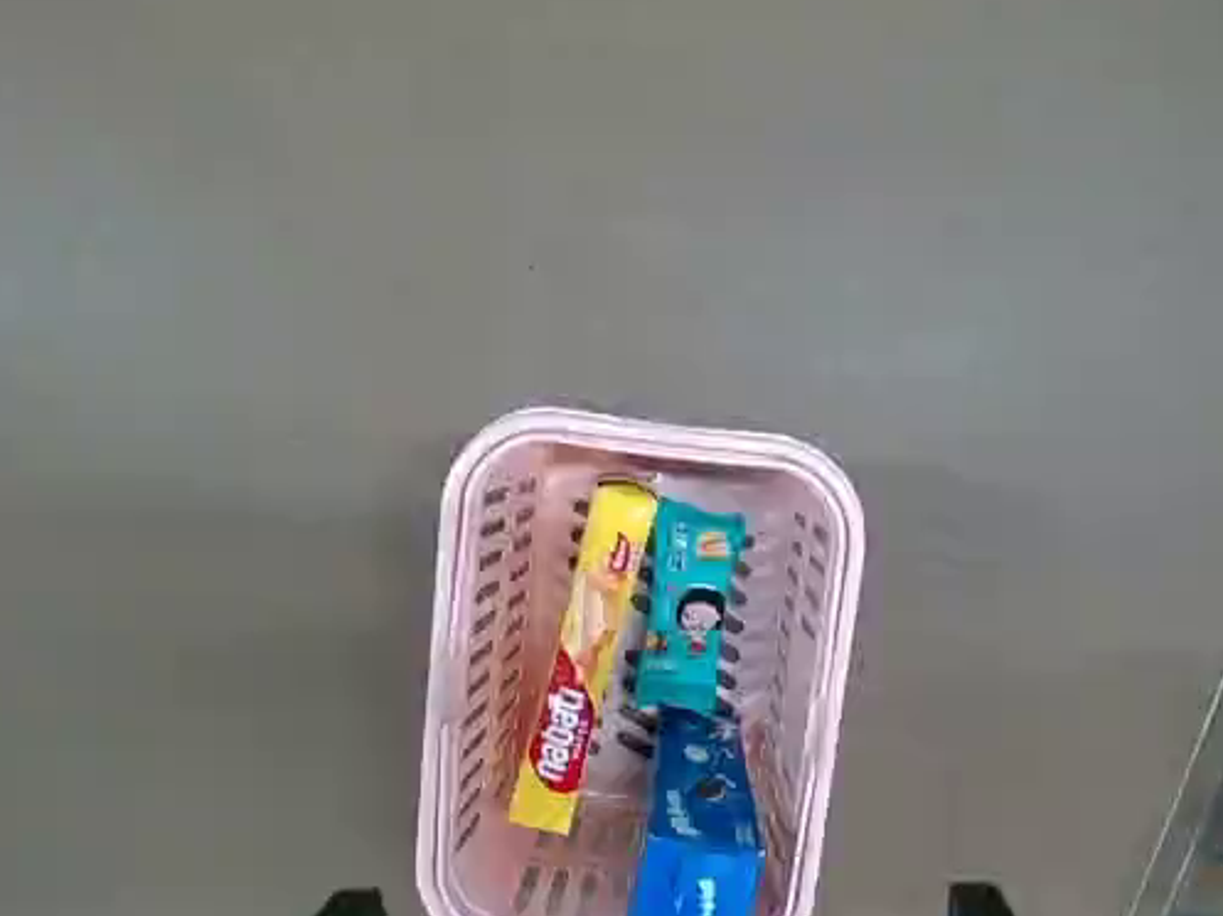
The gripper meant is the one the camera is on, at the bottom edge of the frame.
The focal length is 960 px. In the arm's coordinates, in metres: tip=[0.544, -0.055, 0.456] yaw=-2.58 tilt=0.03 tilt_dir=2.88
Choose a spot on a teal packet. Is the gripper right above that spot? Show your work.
Teal packet: pixel (695, 540)
Spot straight below the gripper: (703, 552)
Offset right in the picture: about -0.005 m
Offset up in the picture: about 0.007 m
Picture right, in the arm's axes = (cos(yaw), sin(yaw)) = (cos(-2.58), sin(-2.58)) = (-0.846, -0.533)
Picture up, in the arm's axes = (-sin(yaw), cos(yaw)) = (0.533, -0.846)
Move = offset right * picture right + offset up * picture up = -0.005 * (-0.846, -0.533) + 0.007 * (0.533, -0.846) = (0.008, -0.003) m
New position = tip + move = (0.544, -0.055) + (0.008, -0.003) = (0.552, -0.058) m
Distance to move = sqrt(0.008^2 + (-0.003)^2) = 0.009 m
Lined up (within 0.02 m)? 0.009 < 0.02, so yes
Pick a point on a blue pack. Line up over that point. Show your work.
Blue pack: pixel (690, 909)
Spot straight below the gripper: (703, 552)
Offset right in the picture: about -0.006 m
Offset up in the picture: about -0.151 m
Picture right, in the arm's axes = (cos(yaw), sin(yaw)) = (cos(-2.58), sin(-2.58)) = (-0.846, -0.533)
Picture up, in the arm's axes = (-sin(yaw), cos(yaw)) = (0.533, -0.846)
Move = offset right * picture right + offset up * picture up = -0.006 * (-0.846, -0.533) + (-0.151) * (0.533, -0.846) = (-0.075, 0.131) m
New position = tip + move = (0.544, -0.055) + (-0.075, 0.131) = (0.469, 0.076) m
Distance to move = sqrt((-0.075)^2 + 0.131^2) = 0.151 m
Already lined up (within 0.02 m)? 0.151 >= 0.02, so no
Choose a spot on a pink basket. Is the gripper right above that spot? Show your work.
Pink basket: pixel (515, 895)
Spot straight below the gripper: (703, 552)
Offset right in the picture: about -0.104 m
Offset up in the picture: about -0.178 m
Picture right, in the arm's axes = (cos(yaw), sin(yaw)) = (cos(-2.58), sin(-2.58)) = (-0.846, -0.533)
Picture up, in the arm's axes = (-sin(yaw), cos(yaw)) = (0.533, -0.846)
Move = offset right * picture right + offset up * picture up = -0.104 * (-0.846, -0.533) + (-0.178) * (0.533, -0.846) = (-0.007, 0.206) m
New position = tip + move = (0.544, -0.055) + (-0.007, 0.206) = (0.537, 0.151) m
Distance to move = sqrt((-0.007)^2 + 0.206^2) = 0.206 m
Lined up (within 0.02 m)? 0.206 >= 0.02, so no
